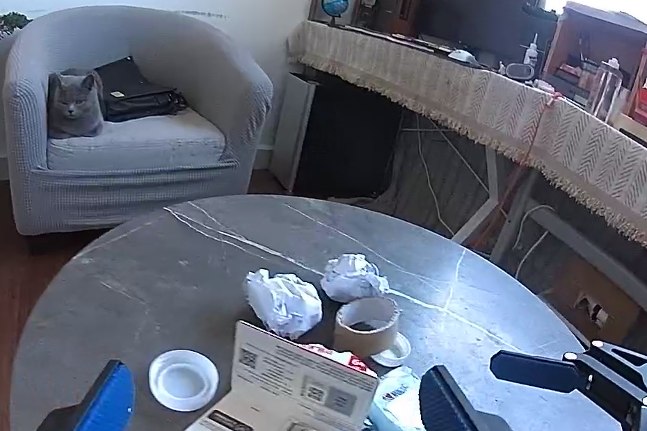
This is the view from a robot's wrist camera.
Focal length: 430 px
Tell me how wide the small white cap at (181, 378) is. Give it in millimeters. 41 mm
In terms of depth, which comes first from the camera: the cat or the small white cap at (181, 378)? the small white cap
